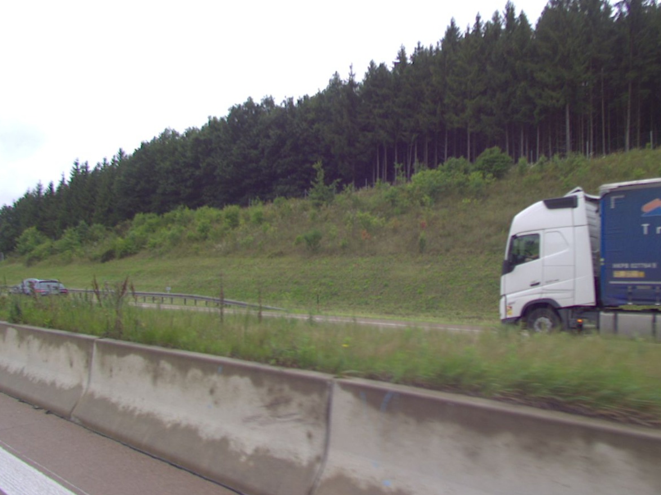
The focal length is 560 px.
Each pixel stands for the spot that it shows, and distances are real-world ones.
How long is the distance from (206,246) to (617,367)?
57721 millimetres

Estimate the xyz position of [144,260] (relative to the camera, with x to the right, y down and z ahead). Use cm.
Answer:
(-2220, 158, 6835)

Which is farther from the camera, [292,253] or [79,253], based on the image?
[79,253]

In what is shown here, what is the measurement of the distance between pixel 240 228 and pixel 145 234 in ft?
50.3

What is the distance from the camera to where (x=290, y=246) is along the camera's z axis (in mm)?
50962

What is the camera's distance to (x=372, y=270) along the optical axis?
3871 centimetres

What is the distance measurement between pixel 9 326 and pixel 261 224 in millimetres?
54547

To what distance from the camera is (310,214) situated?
56.6 m

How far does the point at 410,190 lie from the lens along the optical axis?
51505 mm

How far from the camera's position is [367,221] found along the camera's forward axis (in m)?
46.8

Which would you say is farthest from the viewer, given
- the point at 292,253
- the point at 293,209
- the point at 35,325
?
the point at 293,209

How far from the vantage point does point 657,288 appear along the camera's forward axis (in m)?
12.5

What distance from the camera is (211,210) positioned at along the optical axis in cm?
7695

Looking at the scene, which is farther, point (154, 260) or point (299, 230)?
point (154, 260)

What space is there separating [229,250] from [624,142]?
174 feet

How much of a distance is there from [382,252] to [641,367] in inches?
1521

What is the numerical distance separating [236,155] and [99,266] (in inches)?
921

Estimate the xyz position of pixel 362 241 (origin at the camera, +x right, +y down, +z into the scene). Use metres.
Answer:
(2.49, -0.48, 44.18)

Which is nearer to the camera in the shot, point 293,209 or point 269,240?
point 269,240

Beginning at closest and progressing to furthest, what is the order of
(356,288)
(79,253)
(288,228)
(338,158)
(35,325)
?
(35,325), (356,288), (288,228), (338,158), (79,253)

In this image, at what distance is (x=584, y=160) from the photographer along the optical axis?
1739 inches

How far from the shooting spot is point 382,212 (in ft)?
163

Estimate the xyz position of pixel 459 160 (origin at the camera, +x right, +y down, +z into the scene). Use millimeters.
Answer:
(11968, -7809, 51792)
